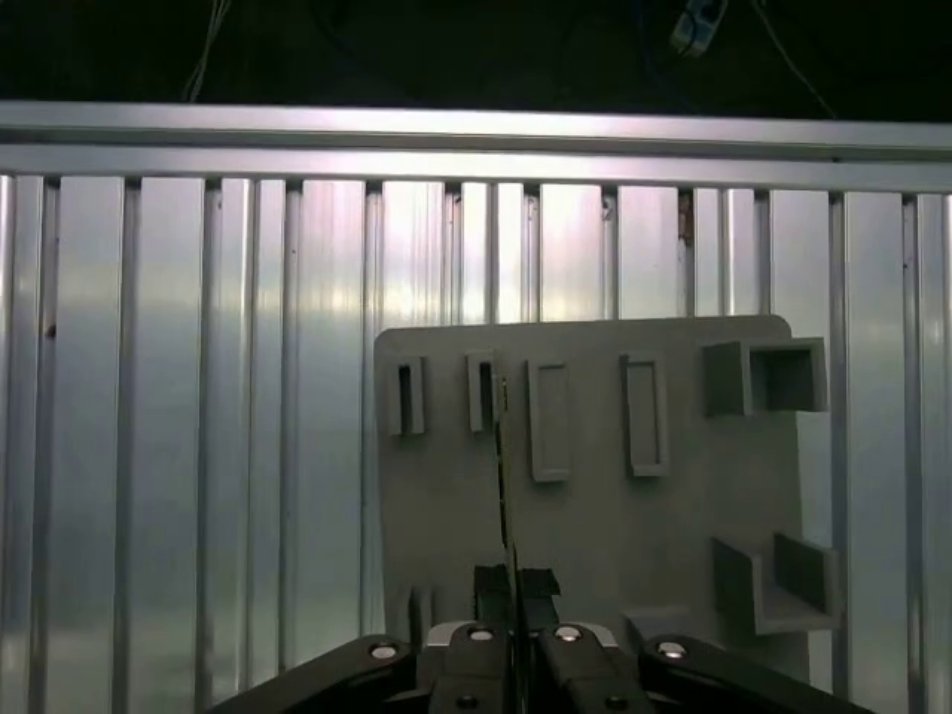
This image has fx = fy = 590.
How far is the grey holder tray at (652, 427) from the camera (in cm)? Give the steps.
True size ≈ 20.5 cm
Edges: (381, 509), (799, 494)
Apparent size = √((799 - 381)² + (509 - 494)²) = 418 px
Distance = focal length × true size / apparent size = 590 × 20.5 / 418 = 28.9 cm
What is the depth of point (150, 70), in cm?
109.8
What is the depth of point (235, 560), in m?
0.286
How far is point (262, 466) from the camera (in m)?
0.288
